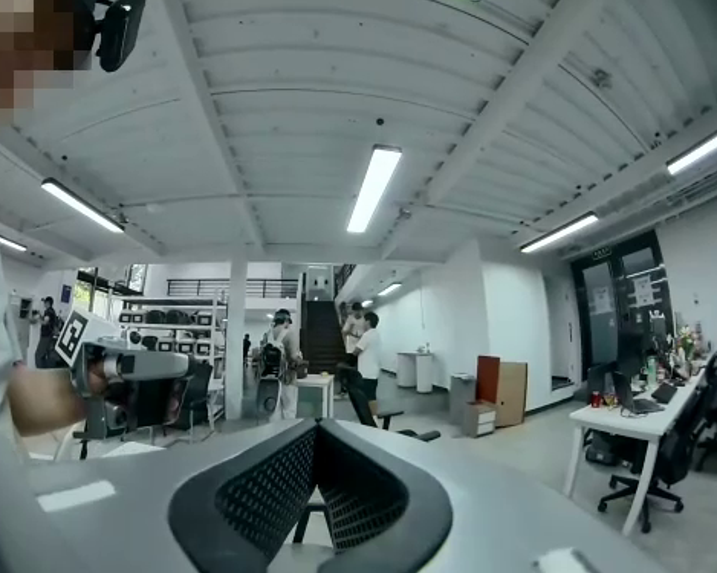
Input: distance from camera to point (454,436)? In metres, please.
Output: 2.61
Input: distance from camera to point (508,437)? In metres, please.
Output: 2.39
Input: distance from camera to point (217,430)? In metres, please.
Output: 2.42
